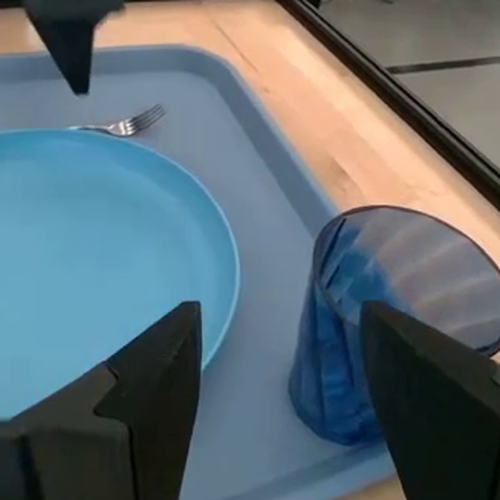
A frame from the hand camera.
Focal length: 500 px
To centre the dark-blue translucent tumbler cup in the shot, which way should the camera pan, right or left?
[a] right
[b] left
[a]
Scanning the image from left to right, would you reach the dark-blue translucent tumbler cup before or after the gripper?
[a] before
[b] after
[b]
